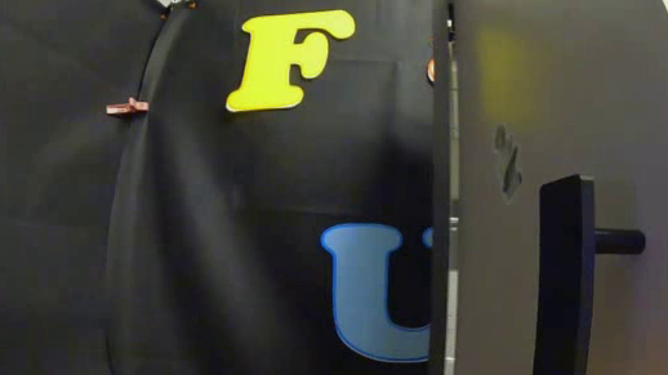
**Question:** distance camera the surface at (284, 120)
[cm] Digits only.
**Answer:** 93.1

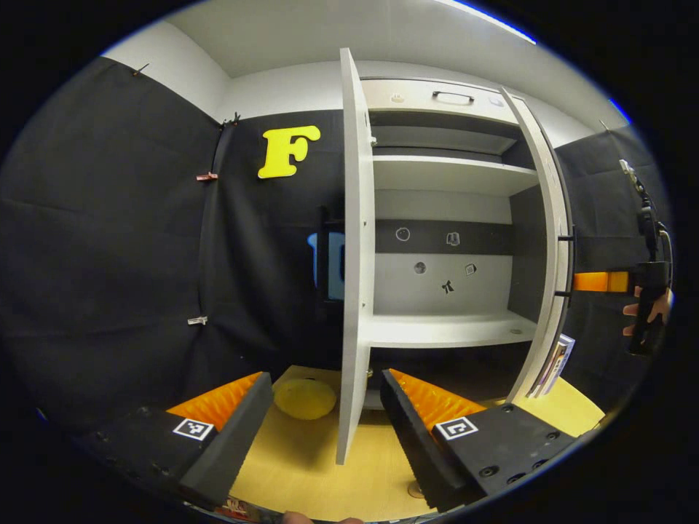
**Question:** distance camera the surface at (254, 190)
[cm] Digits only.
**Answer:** 95.1

